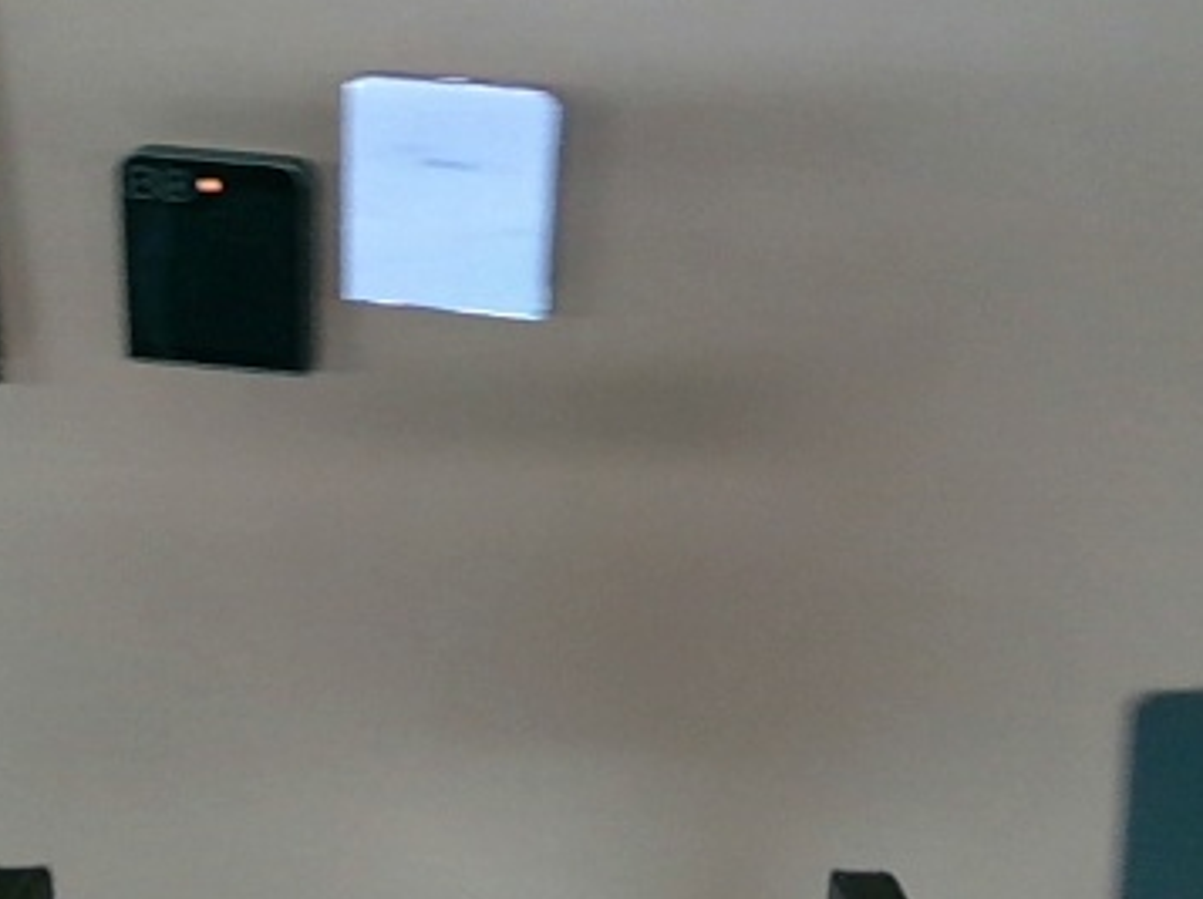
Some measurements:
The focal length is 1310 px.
Question: Looking at the picture, what's the actual width of the white phone? Reply in plain English.
Answer: I'd put it at 3.2 inches.

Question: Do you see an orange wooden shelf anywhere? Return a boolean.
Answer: False

Question: Width of the small black phone please. Reply in plain English.
Answer: Best guess: 2.9 inches.

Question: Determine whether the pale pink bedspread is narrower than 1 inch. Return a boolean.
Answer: No pale pink bedspread in view, so I can't say.

